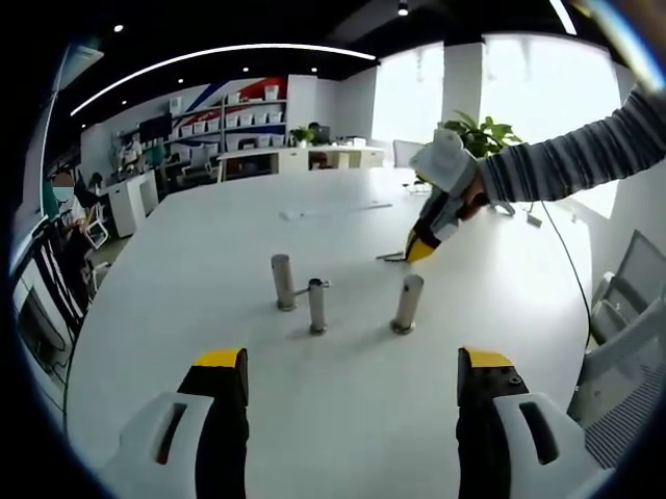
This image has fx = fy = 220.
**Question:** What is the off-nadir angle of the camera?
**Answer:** 60°

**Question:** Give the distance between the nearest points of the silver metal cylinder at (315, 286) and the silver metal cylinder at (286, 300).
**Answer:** 1.4 inches

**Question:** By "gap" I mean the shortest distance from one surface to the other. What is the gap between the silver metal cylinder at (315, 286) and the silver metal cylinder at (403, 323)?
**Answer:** 2.7 inches

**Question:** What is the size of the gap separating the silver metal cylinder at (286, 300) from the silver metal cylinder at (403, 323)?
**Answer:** 4.2 inches

